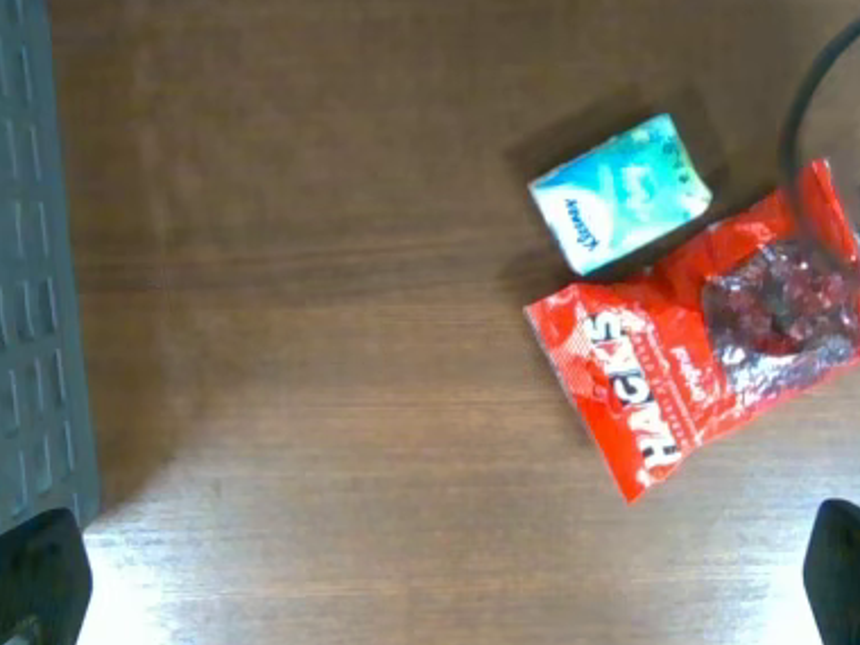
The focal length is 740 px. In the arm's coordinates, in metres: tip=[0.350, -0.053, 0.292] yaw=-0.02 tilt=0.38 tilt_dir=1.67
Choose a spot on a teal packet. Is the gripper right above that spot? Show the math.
Teal packet: at (623, 195)
Going straight down, the gripper lands at: (477, 304)
Gap right in the image ~ 0.071 m
Gap up in the image ~ 0.057 m
Image right, in the arm's axes = (cos(yaw), sin(yaw)) = (cos(-0.02), sin(-0.02)) = (1.000, -0.020)
Image up, in the arm's axes = (-sin(yaw), cos(yaw)) = (0.020, 1.000)
Move = gap right * image right + gap up * image up = 0.071 * (1.000, -0.020) + 0.057 * (0.020, 1.000) = (0.072, 0.056) m
Target = tip + move = (0.350, -0.053) + (0.072, 0.056) = (0.422, 0.003) m
Length of the move = sqrt(0.072**2 + 0.056**2) = 0.091 m
Lined up (within 0.02 m)? 0.091 >= 0.02, so no
